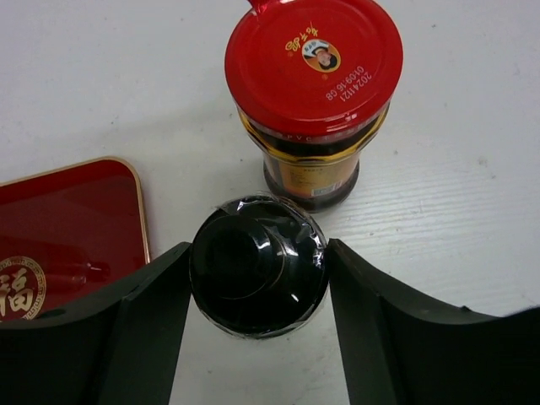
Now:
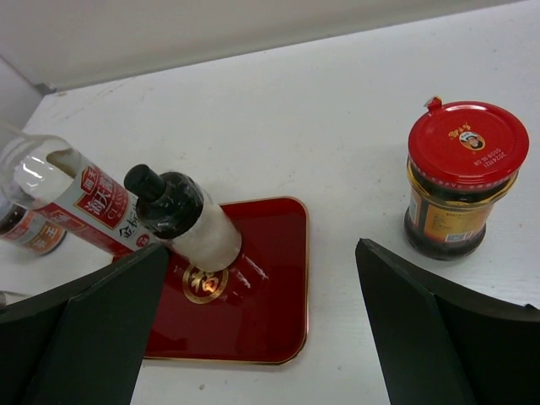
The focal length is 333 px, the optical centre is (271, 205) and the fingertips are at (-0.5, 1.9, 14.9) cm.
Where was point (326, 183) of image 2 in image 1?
[163, 127]
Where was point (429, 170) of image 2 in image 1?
[262, 116]
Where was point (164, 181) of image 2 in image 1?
out of view
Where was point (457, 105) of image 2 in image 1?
out of view
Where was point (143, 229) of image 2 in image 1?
out of view
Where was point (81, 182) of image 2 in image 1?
out of view
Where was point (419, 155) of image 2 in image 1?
[245, 92]
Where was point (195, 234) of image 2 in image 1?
out of view
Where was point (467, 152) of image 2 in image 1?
[316, 77]
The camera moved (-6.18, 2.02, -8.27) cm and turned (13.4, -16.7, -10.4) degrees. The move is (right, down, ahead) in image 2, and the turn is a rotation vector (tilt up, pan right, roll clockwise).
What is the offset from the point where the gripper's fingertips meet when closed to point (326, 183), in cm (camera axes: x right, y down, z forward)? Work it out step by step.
Match in image 1: (163, 127)
Lens distortion: small
Without the rotation = (163, 127) rotated by (-13.4, 16.7, 10.4) degrees = (273, 200)
Parallax in x = 273 - 326 = -53 px
Pixels from centre = 273 - 271 = 2 px
Depth = (focal length * move right - pixels from centre * move ahead) / parallax = (333 * (-6.18) - 2 * (-8.27)) / (-53) = (-2057.94 - (-16.54)) / (-53) = -2041.4 / (-53) = 38.5 cm
Right of the camera = (x - centre x) * depth / focal length = (326 - 271) * 38.5 / 333 = 6.4 cm
Down from the camera = (y - centre y) * depth / focal length = (183 - 205) * 38.5 / 333 = -2.5 cm
From the fingertips = (right, down, depth) - fingertips = (6.4, -2.5, 38.5) - (-0.5, 1.9, 14.9) = (6.9, -4.4, 23.6) cm
Would closing now pinch that exact spot? no
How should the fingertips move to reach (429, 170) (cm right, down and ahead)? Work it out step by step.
Match in image 1: (262, 116)
Lens distortion: small
Without the rotation = (262, 116) rotated by (-13.4, 16.7, 10.4) degrees = (369, 203)
Parallax in x = 369 - 429 = -60 px
Pixels from centre = 369 - 271 = 98 px
Depth = (focal length * move right - pixels from centre * move ahead) / parallax = (333 * (-6.18) - 98 * (-8.27)) / (-60) = (-2057.94 - (-810.46)) / (-60) = -1247.48 / (-60) = 20.8 cm
Right of the camera = (x - centre x) * depth / focal length = (429 - 271) * 20.8 / 333 = 9.9 cm
Down from the camera = (y - centre y) * depth / focal length = (170 - 205) * 20.8 / 333 = -2.2 cm
From the fingertips = (right, down, depth) - fingertips = (9.9, -2.2, 20.8) - (-0.5, 1.9, 14.9) = (10.4, -4.1, 5.9) cm
Would closing now pinch that exact spot? no
